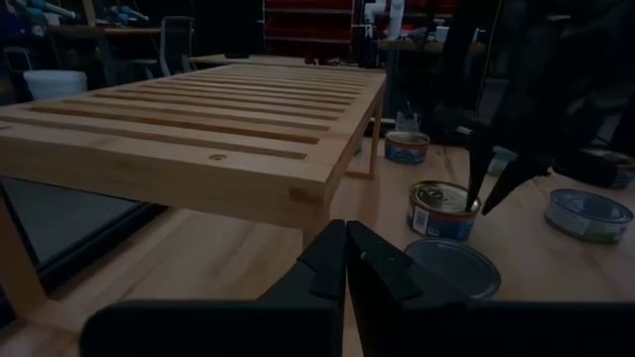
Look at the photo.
### I need to know which of the spot at (370, 166) and the spot at (535, 232) is farther from the camera.
The spot at (370, 166) is deeper.

### The spot at (570, 192): more than 1 m from the lens or not? (Y/N)
N

### How far away from the viewer does the spot at (453, 157) sit? In m, please.
Looks like 0.651 m.

### Estimate the real-world distance between the spot at (598, 202) and the spot at (124, 24). In m, please.
Roughly 4.139 m.

### Could you estimate how far the spot at (422, 201) is from the camera? In m, please.
The camera is 0.400 m from the spot at (422, 201).

### Tell me which of the spot at (124, 24) and the spot at (598, 202) sits nearer to the lens.
The spot at (598, 202) is in front.

### what is distance between the spot at (535, 232) and the spot at (422, 201)
In m, please.
Estimated: 0.157 m.

### What is the Euclidean distance between the spot at (453, 157) and the spot at (570, 192)? In m, please.
Straight line: 0.231 m.

